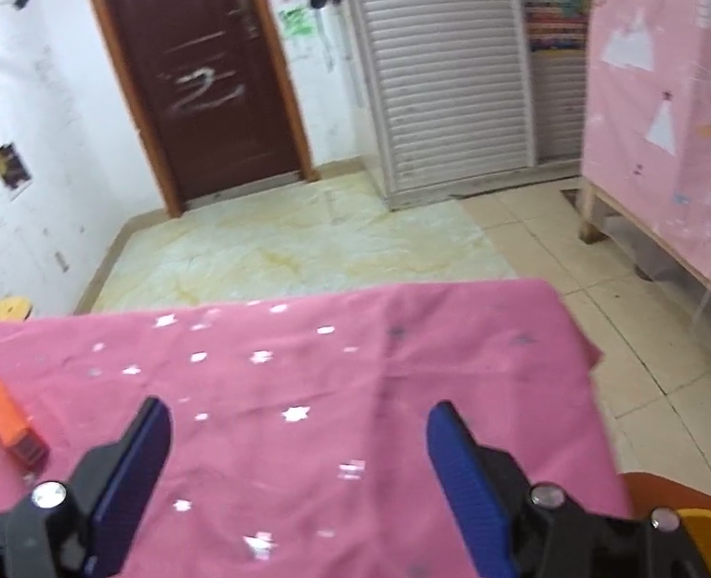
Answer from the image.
the spot at (20,252) depth (from camera) ... 4.4 ft.
larger camera distance the spot at (256,529) or the spot at (74,230) ... The spot at (74,230).
distance from camera to the spot at (607,317) ... 4.1 ft.
the spot at (520,57) camera range ... 5.5 ft.
front-most of the spot at (201,177), the spot at (127,461) ... The spot at (127,461).
Euclidean distance the spot at (256,529) to the spot at (607,317) ... 4.5 ft.
